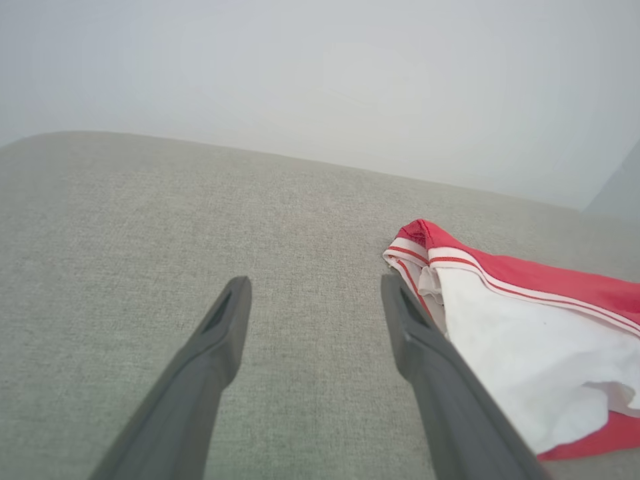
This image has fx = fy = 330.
* **pixel (83, 320) depth estimate:** 7.4 in
* **pixel (439, 406) depth from viewpoint:** 2.6 in
* **pixel (52, 433) camera range:** 5.7 in
